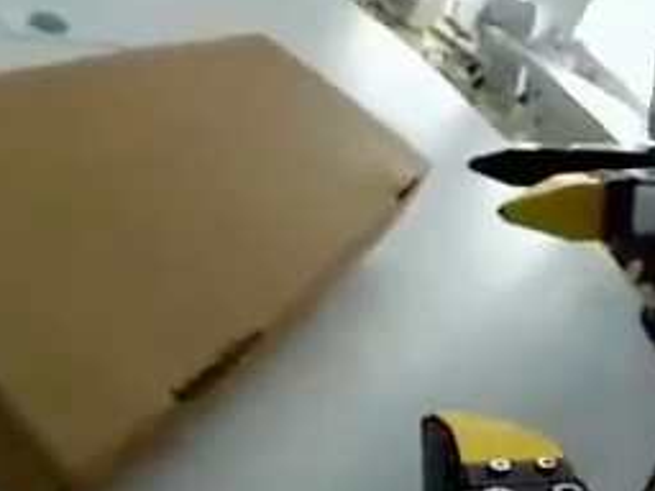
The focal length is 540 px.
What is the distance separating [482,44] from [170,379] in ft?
13.196

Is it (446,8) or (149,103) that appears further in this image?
(446,8)

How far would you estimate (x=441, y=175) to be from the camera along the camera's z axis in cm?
59.3

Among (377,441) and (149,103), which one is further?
(377,441)

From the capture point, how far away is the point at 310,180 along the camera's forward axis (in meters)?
0.260

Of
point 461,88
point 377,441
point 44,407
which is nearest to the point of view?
point 44,407

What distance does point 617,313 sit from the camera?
0.608 meters

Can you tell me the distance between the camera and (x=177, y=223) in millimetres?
191

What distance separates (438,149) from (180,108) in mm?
453

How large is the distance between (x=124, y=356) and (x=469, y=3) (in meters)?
4.949

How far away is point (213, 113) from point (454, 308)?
25.4 cm

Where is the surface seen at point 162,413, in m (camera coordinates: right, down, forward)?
(-0.042, 0.046, 0.138)

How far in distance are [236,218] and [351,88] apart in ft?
1.565

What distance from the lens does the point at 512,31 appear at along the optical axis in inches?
154.28

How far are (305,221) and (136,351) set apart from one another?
10.7cm

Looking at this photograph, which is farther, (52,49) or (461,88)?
(461,88)

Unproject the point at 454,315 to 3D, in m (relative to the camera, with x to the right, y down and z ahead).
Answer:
(0.100, 0.055, 0.414)

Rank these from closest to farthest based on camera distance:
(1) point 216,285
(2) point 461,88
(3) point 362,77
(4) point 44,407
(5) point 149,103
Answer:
(4) point 44,407
(1) point 216,285
(5) point 149,103
(3) point 362,77
(2) point 461,88

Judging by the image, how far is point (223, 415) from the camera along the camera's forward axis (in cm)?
25.2

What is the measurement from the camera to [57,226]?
16.0 cm

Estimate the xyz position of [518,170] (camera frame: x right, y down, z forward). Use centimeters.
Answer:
(12.4, -4.4, 33.2)

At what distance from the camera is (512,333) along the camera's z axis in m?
0.443

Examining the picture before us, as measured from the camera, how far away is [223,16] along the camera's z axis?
0.625 m
